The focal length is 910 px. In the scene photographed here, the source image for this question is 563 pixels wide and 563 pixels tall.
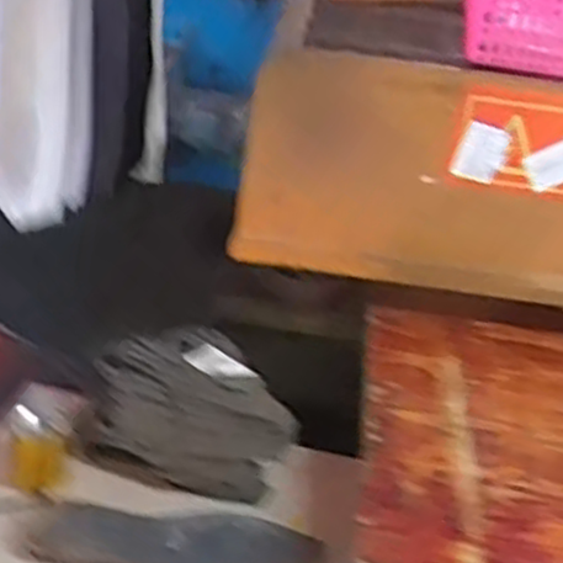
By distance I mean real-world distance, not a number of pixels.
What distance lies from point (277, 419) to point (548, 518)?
321mm

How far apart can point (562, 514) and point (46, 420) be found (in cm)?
60.8

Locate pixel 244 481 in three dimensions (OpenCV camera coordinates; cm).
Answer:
(-4.6, 24.8, 111.5)

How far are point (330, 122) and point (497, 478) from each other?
49.0 centimetres

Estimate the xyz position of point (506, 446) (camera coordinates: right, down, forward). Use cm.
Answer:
(25.9, 19.0, 104.8)

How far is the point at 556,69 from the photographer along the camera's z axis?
1.149 metres

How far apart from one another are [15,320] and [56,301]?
0.143 m

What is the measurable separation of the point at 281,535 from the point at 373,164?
19.21 inches

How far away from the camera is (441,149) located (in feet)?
3.864

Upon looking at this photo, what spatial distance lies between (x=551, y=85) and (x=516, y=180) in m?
0.121

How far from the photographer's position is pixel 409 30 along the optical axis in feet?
5.011

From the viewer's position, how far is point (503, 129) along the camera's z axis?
1173mm

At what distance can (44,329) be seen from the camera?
213.5 centimetres

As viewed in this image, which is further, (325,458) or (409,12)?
(409,12)

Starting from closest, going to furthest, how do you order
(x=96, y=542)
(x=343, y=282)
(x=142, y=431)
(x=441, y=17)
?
(x=96, y=542), (x=142, y=431), (x=343, y=282), (x=441, y=17)

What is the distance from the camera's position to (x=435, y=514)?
945mm

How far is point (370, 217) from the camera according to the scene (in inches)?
48.21

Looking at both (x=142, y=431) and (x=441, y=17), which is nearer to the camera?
(x=142, y=431)

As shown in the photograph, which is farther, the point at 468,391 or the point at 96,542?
the point at 468,391

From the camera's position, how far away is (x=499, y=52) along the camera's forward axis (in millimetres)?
1188

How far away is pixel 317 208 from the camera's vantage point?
1224mm

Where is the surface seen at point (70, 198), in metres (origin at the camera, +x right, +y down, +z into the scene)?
(-0.145, -0.057, 0.627)

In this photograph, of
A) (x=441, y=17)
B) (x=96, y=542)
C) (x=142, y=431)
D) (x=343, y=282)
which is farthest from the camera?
(x=441, y=17)
